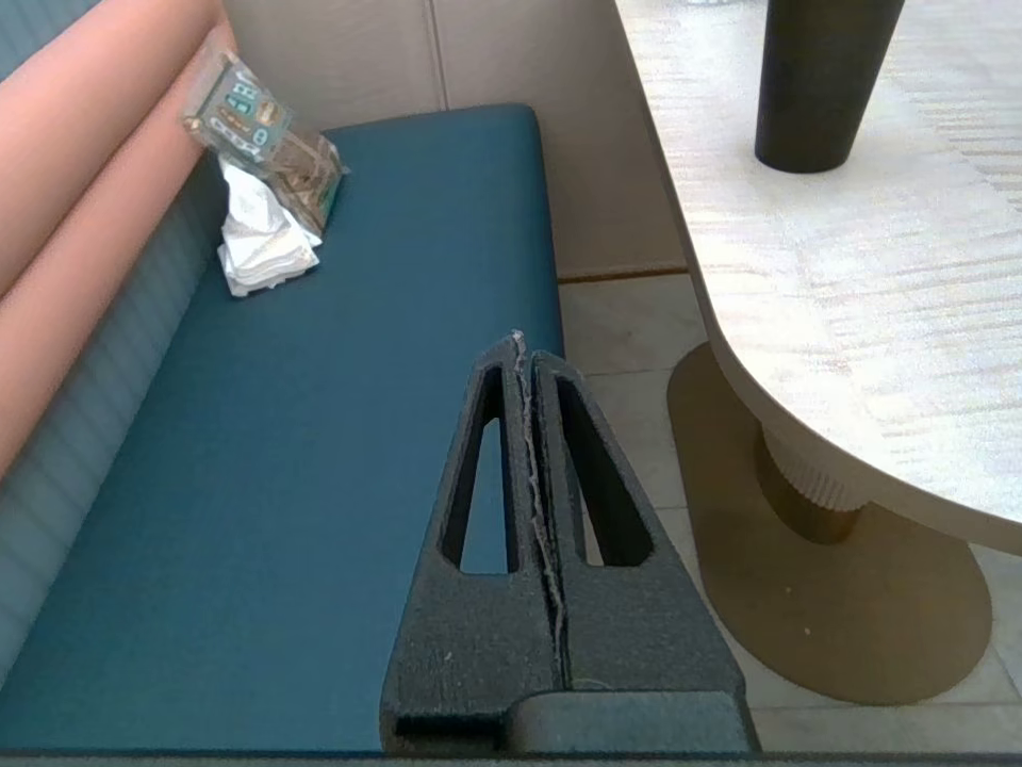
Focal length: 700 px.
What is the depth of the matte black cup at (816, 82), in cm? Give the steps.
Actual size: about 6.4 cm
Endpoints: (762, 78), (872, 88)
Size in pixels = sqrt((872 - 762)^2 + (88 - 78)^2) = 110 px
Distance = focal length * actual size / size in pixels = 700 * 6.4 / 110 = 40.7 cm
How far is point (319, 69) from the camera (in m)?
1.315
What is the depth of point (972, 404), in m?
0.305
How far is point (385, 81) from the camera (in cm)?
133.3
